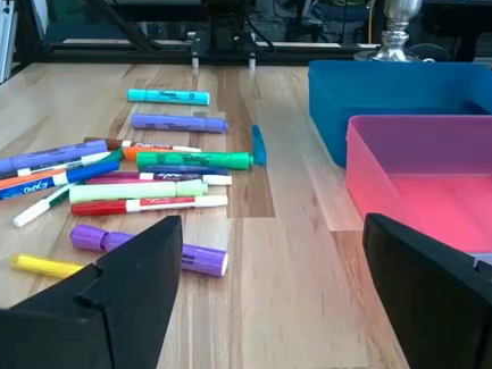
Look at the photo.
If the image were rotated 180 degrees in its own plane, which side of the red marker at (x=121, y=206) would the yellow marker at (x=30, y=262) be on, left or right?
right

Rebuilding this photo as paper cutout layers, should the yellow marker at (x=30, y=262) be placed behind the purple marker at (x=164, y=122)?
no

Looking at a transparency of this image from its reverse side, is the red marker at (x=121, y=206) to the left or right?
right

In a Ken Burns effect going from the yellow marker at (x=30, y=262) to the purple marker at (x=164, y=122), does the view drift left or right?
right

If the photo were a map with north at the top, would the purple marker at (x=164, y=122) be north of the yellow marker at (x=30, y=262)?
yes

